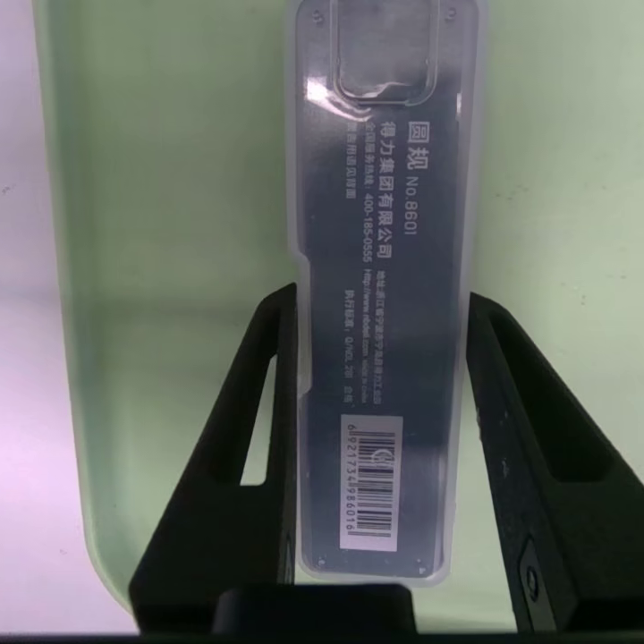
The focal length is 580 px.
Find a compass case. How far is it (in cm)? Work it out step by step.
Location: (384, 268)
Edge pixels: (299, 287), (465, 292)
Apparent size = √((465 - 299)² + (292 - 287)²) = 166 px
Actual size ≈ 3.8 cm
Depth = focal length · actual size / apparent size = 580 · 3.8 / 166 = 13.3 cm
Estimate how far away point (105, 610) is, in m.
0.176
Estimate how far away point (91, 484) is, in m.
0.161
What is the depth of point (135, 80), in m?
0.126
